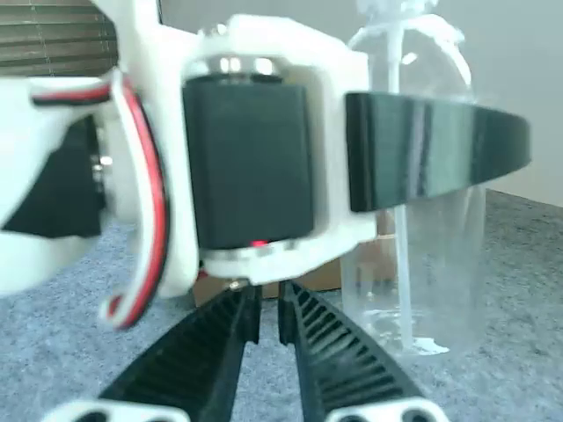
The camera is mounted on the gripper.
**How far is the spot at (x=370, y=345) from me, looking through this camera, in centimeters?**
9.4 cm

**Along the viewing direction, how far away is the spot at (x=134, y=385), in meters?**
0.079 m

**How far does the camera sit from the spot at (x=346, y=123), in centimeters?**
8.2 cm

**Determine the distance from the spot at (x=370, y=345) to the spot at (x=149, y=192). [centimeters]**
6.2 cm

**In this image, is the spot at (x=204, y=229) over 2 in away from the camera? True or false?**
true

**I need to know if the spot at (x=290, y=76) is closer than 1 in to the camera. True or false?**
false

